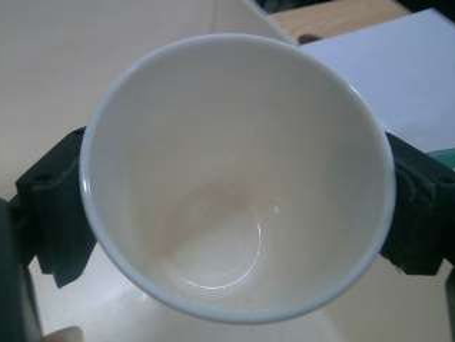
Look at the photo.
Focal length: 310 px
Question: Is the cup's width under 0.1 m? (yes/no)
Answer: yes

